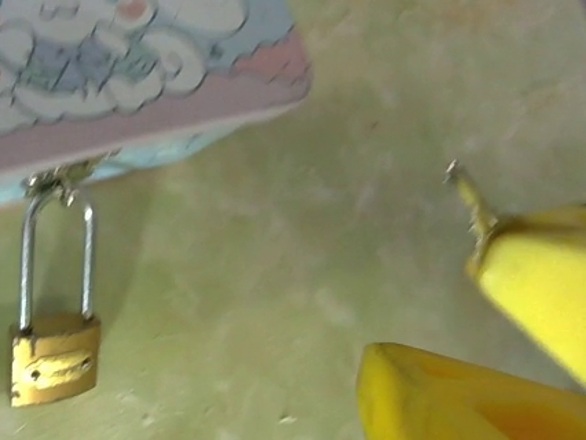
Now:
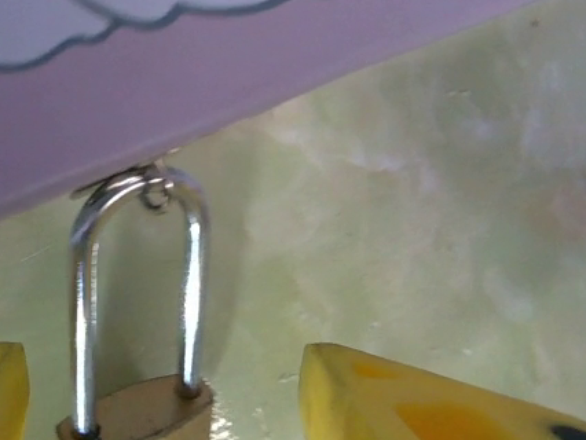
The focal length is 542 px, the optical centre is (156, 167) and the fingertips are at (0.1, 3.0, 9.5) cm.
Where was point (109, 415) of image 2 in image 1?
[39, 323]
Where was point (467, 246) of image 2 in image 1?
[304, 269]
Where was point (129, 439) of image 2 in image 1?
[49, 334]
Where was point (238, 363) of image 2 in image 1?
[128, 322]
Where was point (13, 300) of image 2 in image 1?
out of view
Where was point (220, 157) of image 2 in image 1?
[128, 195]
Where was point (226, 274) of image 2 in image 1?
[124, 266]
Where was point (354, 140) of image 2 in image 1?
[223, 194]
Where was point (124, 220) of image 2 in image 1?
[62, 225]
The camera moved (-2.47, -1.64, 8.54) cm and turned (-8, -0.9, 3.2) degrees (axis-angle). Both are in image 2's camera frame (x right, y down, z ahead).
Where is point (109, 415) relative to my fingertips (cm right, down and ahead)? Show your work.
Same point in image 1: (39, 323)
Lens distortion: small
With the camera's turn undone = (39, 323) rotated by (8, 0.9, -3.2) degrees = (58, 249)
Parallax in y = 249 − 415 = -166 px
Pixels from centre = 249 − 167 = 82 px
Depth = (focal length × move down − pixels from centre × move ahead) ÷ parallax = (542 × (-1.64) − 82 × 8.54) ÷ (-166) = (-888.88 − 700.28) ÷ (-166) = -1589.16 ÷ (-166) = 9.6 cm
Right of the camera = (x − centre x) × depth ÷ focal length = (109 − 156) × 9.6 ÷ 542 = -0.8 cm
Down from the camera = (y − centre y) × depth ÷ focal length = (415 − 167) × 9.6 ÷ 542 = 4.4 cm
Offset = (right, down, depth) − fingertips = (-0.8, 4.4, 9.6) − (0.1, 3.0, 9.5) = (-0.9, 1.4, 0.1) cm
Is that point where the fingertips would close? maybe
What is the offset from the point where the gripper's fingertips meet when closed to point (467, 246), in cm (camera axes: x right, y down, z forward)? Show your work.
Same point in image 1: (304, 269)
Lens distortion: small
With the camera's turn undone = (304, 269) rotated by (8, 0.9, -3.2) degrees = (314, 184)
Parallax in x = 314 − 467 = -153 px
Pixels from centre = 314 − 156 = 158 px
Depth = (focal length × move right − pixels from centre × move ahead) ÷ parallax = (542 × (-2.47) − 158 × 8.54) ÷ (-153) = (-1338.74 − 1349.32) ÷ (-153) = -2688.06 ÷ (-153) = 17.6 cm
Right of the camera = (x − centre x) × depth ÷ focal length = (467 − 156) × 17.6 ÷ 542 = 10.1 cm
Down from the camera = (y − centre y) × depth ÷ focal length = (246 − 167) × 17.6 ÷ 542 = 2.6 cm
Offset = (right, down, depth) − fingertips = (10.1, 2.6, 17.6) − (0.1, 3.0, 9.5) = (10.0, -0.4, 8.1) cm
Is that point where the fingertips would close? no
